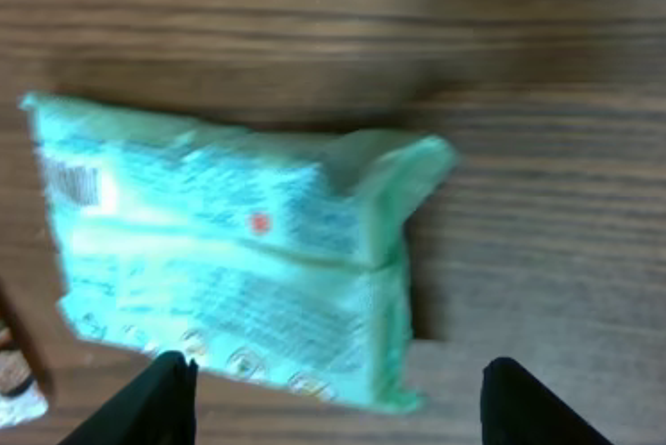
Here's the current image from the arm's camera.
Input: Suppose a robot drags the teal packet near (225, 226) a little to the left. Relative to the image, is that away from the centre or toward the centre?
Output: away from the centre
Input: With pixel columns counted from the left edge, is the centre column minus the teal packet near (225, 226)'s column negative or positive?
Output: positive
